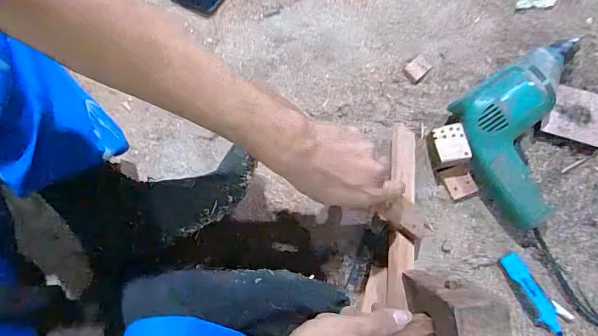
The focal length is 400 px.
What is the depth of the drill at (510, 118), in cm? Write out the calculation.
Edge pixels: (561, 39), (525, 230)
Actual span ≈ 24.8 cm
Apparent span = √((561 − 525)² + (230 − 39)²) = 194 px
Distance = focal length × actual span / apparent span = 400 × 24.8 / 194 = 51.1 cm
